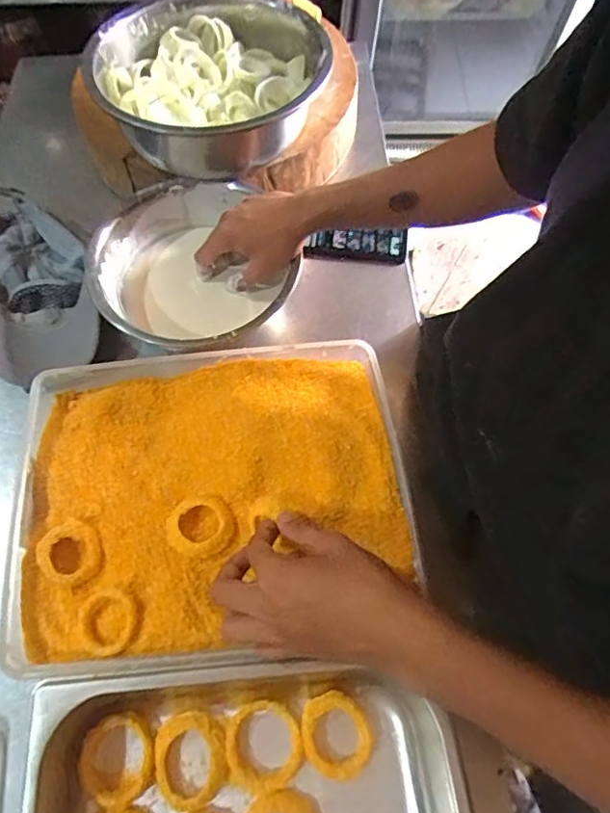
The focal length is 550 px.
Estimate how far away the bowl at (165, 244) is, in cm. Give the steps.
Edges: (86, 266), (300, 266)
Real size ≈ 24.9 cm
Apparent size = 300 - 86 = 214 px
Depth = focal length × real size / apparent size = 550 × 24.9 / 214 = 64.0 cm
